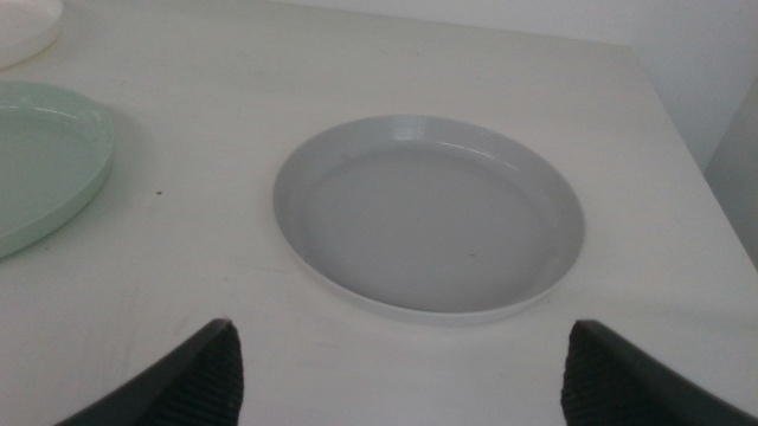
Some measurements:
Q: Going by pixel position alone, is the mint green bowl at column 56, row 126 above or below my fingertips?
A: above
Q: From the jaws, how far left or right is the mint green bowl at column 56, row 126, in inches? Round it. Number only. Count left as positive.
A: +9
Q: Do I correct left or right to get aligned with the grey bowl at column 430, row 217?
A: right
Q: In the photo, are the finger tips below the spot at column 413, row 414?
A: no
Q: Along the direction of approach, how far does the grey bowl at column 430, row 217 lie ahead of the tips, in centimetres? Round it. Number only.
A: 21
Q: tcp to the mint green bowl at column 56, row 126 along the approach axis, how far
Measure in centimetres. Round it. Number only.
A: 27
